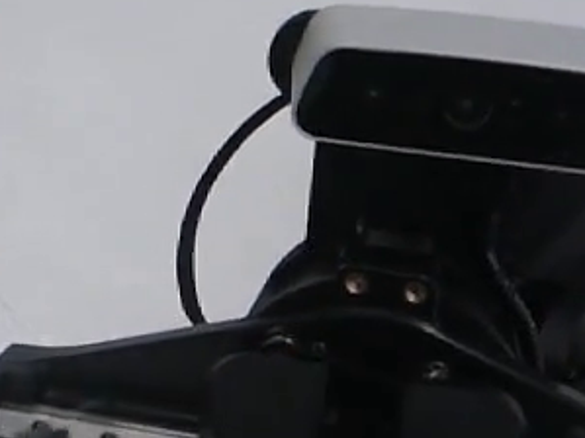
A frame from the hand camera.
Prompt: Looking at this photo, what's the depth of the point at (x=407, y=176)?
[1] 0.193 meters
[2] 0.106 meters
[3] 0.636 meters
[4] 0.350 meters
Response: 1

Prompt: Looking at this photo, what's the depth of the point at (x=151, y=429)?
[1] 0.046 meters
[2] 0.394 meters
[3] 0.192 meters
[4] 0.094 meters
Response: 3

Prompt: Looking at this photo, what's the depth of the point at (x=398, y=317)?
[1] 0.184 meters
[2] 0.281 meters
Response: 1

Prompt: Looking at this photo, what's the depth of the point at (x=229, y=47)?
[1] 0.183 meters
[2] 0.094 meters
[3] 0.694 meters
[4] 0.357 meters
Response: 3

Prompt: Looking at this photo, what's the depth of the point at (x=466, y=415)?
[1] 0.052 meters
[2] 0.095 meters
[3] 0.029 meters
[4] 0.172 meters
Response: 4

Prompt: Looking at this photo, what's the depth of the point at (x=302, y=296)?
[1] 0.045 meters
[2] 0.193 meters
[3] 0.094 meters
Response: 2

